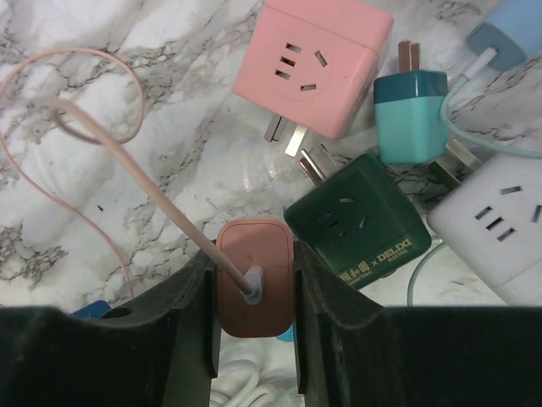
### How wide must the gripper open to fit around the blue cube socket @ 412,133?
2.9 cm

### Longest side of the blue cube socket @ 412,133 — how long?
4.4 cm

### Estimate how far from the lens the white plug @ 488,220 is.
14.7 cm

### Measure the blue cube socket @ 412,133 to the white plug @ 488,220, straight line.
5.3 cm

